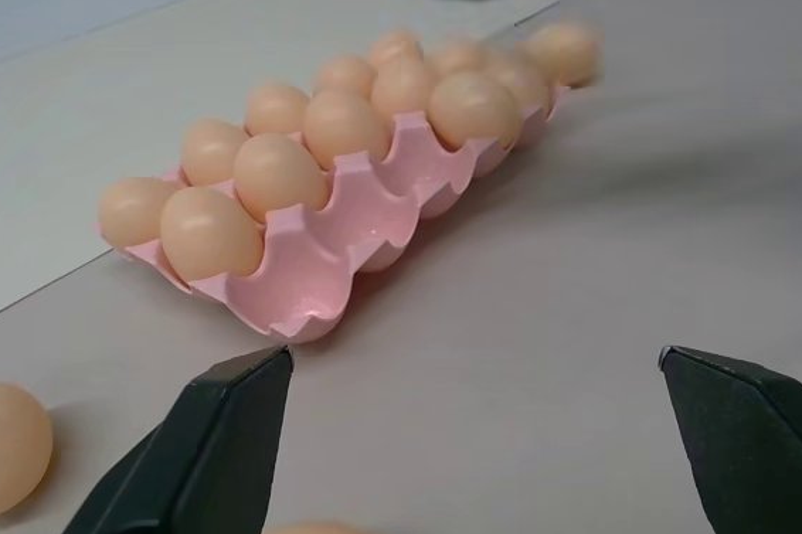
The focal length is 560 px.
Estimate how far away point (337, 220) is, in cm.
25.5
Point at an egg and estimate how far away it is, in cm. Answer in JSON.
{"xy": [9, 421], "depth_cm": 18.4}
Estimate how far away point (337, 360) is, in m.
0.224
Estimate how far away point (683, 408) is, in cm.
9.7
